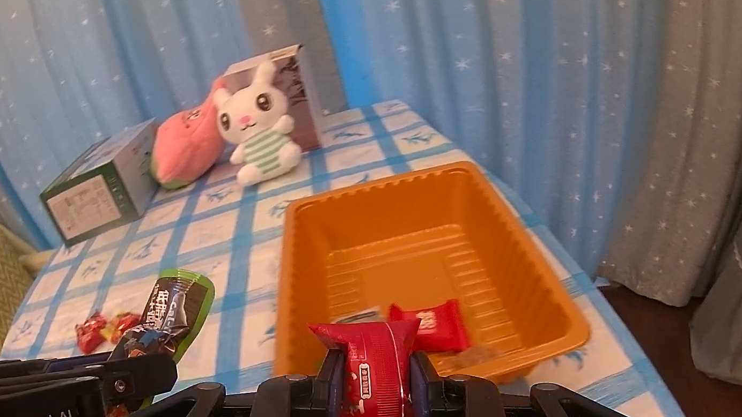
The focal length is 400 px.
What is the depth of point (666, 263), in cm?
107.6
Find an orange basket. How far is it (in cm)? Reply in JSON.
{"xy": [423, 238], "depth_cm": 45.4}
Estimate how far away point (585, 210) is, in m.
1.040
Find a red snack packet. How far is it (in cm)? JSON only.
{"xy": [441, 330], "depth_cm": 32.5}
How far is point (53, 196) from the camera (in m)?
0.584
